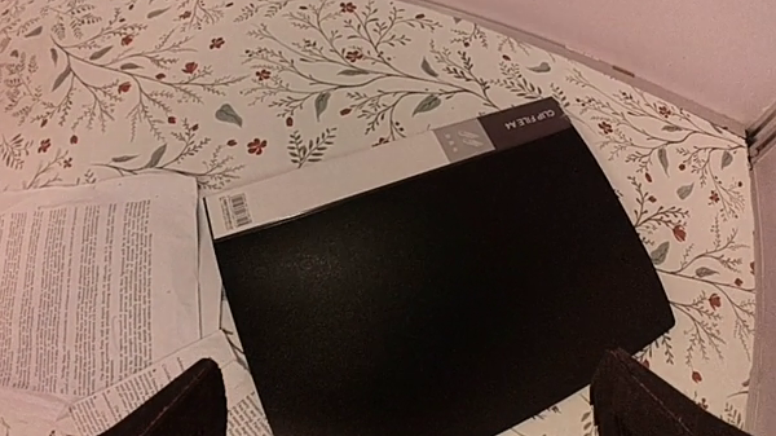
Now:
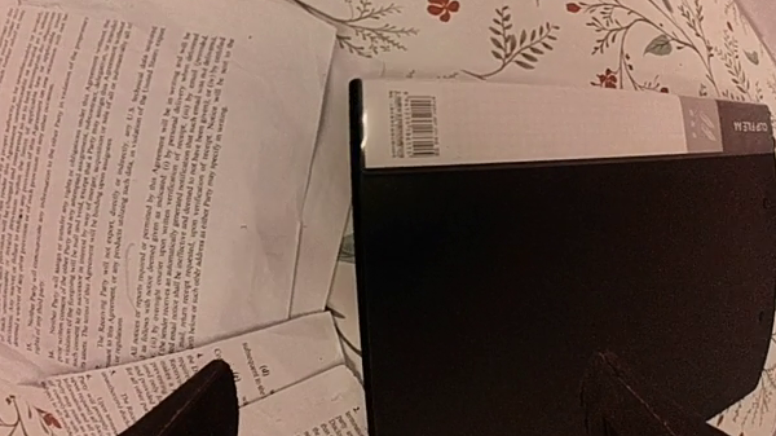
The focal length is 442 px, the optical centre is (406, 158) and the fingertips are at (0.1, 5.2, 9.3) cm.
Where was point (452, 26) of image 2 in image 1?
[264, 155]
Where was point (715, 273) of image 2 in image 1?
[531, 237]
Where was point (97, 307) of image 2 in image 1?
[99, 356]
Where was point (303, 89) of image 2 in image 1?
[187, 214]
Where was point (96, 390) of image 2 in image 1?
[100, 406]
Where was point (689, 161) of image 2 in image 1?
[455, 167]
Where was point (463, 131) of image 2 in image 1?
[265, 204]
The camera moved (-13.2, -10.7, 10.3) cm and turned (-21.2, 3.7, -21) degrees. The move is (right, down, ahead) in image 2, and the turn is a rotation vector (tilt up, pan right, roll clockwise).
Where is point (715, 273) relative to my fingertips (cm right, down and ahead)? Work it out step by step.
Same point in image 1: (531, 237)
Lens distortion: too large to triangulate
Estimated depth ≈ 22.6 cm
Right of the camera ≈ 19.6 cm
Down from the camera ≈ 7.3 cm
Offset = (right, down, depth) - fingertips = (19.6, 7.3, 22.6) - (0.1, 5.2, 9.3) = (19.5, 2.1, 13.3) cm
Between the fingers? no
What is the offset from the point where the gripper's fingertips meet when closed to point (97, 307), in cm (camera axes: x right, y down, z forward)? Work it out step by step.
Same point in image 1: (99, 356)
Lens distortion: noticeable, but triangulation still works here
With the camera's turn undone = (99, 356) rotated by (21.2, -3.7, 21) degrees = (49, 64)
Disparity in y = 64 - 307 = -243 px
Pixels from centre = 64 - 158 = -94 px
Depth = (focal length × move down - pixels from centre × move ahead) / disparity = (442 × (-10.7) - (-94) × 10.3) / (-243) = (-4729.4 - (-968.2)) / (-243) = -3761.2 / (-243) = 15.5 cm
Right of the camera ≈ -13.7 cm
Down from the camera ≈ 6.6 cm
Offset = (right, down, depth) - fingertips = (-13.7, 6.6, 15.5) - (0.1, 5.2, 9.3) = (-13.8, 1.4, 6.2) cm
Between the fingers? no
